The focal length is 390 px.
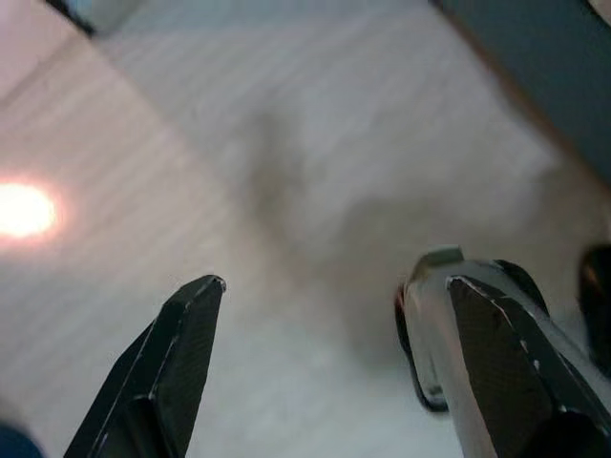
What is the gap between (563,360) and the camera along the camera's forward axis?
0.069 metres

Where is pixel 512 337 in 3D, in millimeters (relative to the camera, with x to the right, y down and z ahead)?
(43, 23, 81)

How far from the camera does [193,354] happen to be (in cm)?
8.6

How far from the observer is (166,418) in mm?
72

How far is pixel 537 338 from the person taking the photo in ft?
0.244

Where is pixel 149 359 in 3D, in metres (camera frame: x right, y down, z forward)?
(-0.030, 0.025, 0.073)

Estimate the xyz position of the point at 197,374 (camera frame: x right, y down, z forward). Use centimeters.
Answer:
(-2.6, 3.4, 9.0)

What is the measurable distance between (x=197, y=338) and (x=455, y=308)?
6.6 cm

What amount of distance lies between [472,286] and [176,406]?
7.0 cm

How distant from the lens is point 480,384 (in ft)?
0.321

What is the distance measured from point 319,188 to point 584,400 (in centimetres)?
54.9

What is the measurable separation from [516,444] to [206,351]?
72 millimetres

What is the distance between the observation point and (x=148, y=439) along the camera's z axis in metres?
0.071

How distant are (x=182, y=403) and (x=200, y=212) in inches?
22.39

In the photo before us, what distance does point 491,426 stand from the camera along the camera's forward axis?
0.083 meters

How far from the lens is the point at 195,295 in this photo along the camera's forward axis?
92mm

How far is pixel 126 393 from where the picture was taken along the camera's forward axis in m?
0.067
